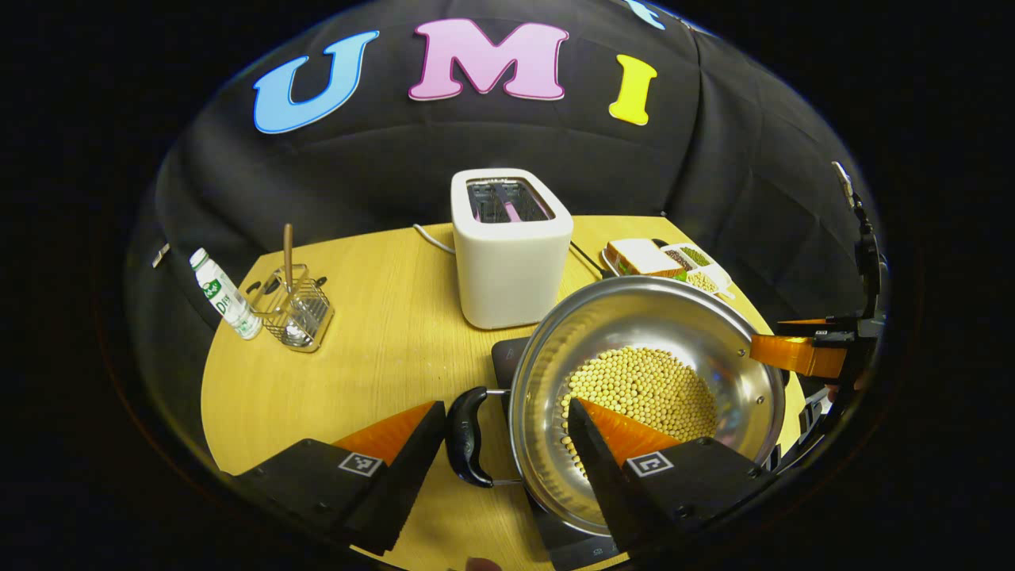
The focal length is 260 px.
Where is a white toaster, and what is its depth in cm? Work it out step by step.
Pixel: (507, 246)
Edge pixels: (455, 252), (571, 241)
Apparent span = sqrt((571 - 455)^2 + (252 - 241)^2) = 117 px
Physical span ≈ 11.3 cm
Depth = focal length * physical span / apparent span = 260 * 11.3 / 117 = 25.1 cm
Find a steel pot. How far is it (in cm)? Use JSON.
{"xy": [634, 324], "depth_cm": 22.6}
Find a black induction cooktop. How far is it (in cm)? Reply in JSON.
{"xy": [506, 356], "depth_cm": 24.3}
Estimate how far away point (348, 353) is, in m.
0.289
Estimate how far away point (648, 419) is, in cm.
17.6
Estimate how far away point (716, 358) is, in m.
0.193
